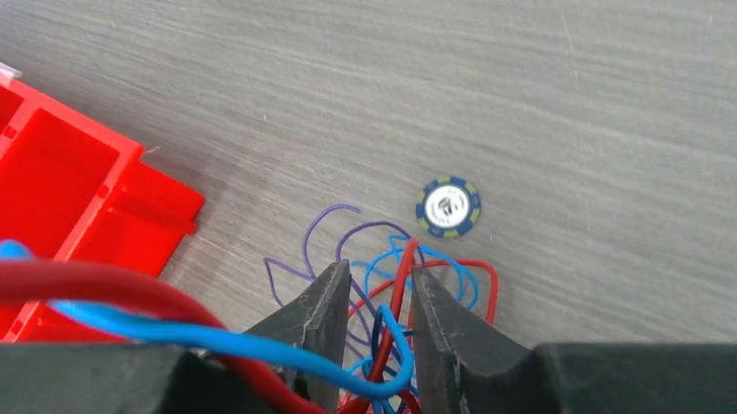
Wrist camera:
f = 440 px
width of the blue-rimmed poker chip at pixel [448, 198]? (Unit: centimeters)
roughly 3.9 centimeters

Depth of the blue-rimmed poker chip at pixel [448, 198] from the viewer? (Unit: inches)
roughly 10.7 inches

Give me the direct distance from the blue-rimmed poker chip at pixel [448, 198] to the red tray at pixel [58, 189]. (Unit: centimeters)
roughly 30.1 centimeters

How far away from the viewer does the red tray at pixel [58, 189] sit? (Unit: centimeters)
roughly 33.6 centimeters

